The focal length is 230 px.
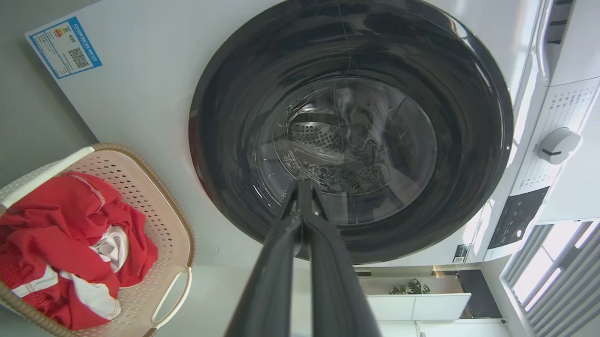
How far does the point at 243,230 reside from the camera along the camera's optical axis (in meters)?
0.470

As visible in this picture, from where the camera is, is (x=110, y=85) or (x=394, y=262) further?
(x=394, y=262)

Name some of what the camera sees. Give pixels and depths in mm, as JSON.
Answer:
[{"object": "laundry basket", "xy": [154, 206], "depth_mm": 435}]

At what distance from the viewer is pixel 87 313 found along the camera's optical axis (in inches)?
13.41

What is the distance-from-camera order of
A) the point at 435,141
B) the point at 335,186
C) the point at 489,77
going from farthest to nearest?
the point at 335,186, the point at 435,141, the point at 489,77

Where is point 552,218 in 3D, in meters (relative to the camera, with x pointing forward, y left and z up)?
(0.432, -0.502, -0.077)

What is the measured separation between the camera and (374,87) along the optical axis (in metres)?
0.310

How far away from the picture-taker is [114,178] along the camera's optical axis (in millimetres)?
386

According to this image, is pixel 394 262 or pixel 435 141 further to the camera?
pixel 394 262

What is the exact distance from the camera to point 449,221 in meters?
0.383

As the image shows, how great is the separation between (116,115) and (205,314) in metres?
0.642

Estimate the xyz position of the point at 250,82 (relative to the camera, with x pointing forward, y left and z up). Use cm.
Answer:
(31.0, 6.7, 13.1)

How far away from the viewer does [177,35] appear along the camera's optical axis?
293 mm

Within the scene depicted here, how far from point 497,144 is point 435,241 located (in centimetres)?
20.5

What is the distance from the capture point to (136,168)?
0.378 metres

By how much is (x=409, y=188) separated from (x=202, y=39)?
387mm

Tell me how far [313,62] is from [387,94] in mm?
110

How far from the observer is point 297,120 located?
0.376 m
